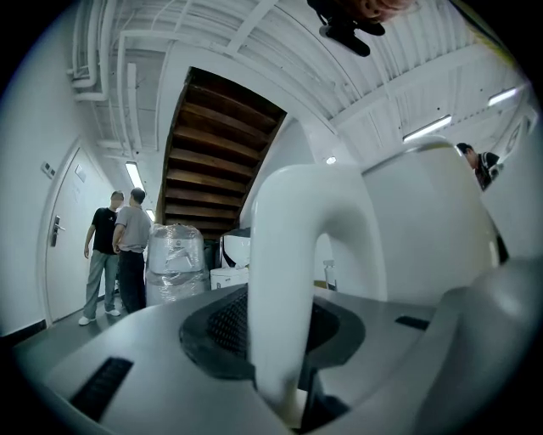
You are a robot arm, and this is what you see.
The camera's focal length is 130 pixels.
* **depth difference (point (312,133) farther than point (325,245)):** 0.5 m
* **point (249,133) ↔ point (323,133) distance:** 1.1 m
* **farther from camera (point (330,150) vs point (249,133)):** Point (330,150)
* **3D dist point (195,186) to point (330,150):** 2.3 m
